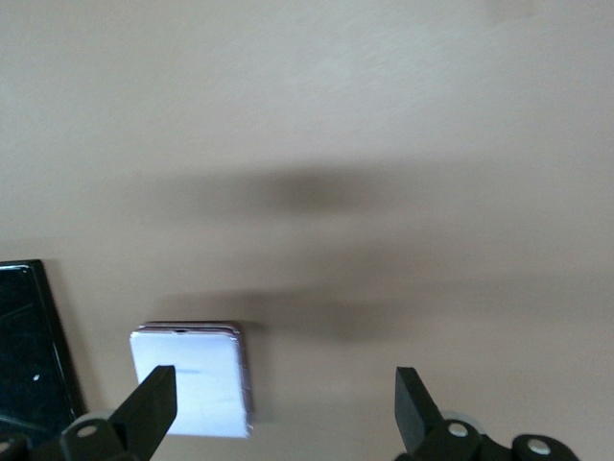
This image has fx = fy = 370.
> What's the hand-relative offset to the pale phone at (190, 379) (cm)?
7.3cm to the left, 4.7cm down, 9.0cm forward.
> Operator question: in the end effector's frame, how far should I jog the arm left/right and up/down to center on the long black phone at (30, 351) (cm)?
19.0cm to the left, 3.0cm down.
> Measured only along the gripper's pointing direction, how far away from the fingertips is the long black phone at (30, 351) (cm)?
9.7cm.
